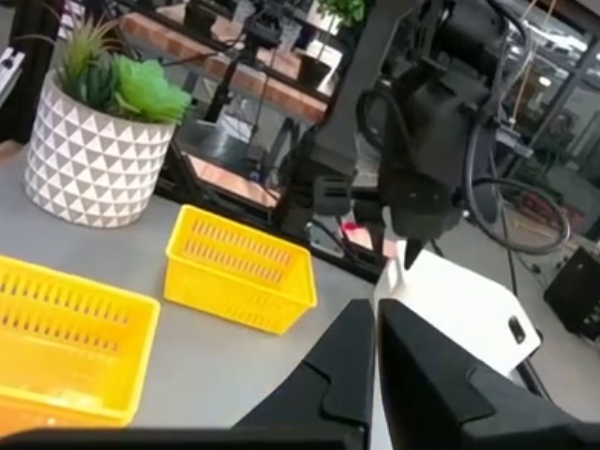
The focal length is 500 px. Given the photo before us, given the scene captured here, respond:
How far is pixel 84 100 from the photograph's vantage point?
1.633ft

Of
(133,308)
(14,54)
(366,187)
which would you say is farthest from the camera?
(14,54)

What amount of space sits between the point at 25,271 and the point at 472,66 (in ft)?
1.204

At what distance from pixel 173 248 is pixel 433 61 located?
11.40 inches

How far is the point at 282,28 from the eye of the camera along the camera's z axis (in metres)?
1.764

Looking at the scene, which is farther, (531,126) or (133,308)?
(531,126)

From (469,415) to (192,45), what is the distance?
5.331ft

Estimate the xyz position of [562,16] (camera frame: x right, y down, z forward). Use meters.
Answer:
(2.410, -1.918, 4.455)

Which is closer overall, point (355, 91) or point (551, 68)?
point (355, 91)

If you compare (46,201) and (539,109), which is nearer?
(46,201)

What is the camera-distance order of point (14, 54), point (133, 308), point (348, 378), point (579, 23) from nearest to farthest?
point (348, 378) < point (133, 308) < point (14, 54) < point (579, 23)

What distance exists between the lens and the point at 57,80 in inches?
19.88

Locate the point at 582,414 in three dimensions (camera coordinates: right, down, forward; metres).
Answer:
(1.376, 0.921, 2.291)

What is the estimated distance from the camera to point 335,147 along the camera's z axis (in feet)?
2.055

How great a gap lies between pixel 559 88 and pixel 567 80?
0.105 metres

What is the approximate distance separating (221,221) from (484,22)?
1.065ft

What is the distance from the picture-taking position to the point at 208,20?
1742 mm

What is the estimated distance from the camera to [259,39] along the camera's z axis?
162.2 centimetres

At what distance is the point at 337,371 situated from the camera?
72mm

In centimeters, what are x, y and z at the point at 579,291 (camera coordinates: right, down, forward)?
(193.2, 45.9, 329.3)

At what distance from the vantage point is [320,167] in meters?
0.634

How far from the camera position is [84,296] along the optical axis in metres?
0.372

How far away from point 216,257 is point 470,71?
328mm
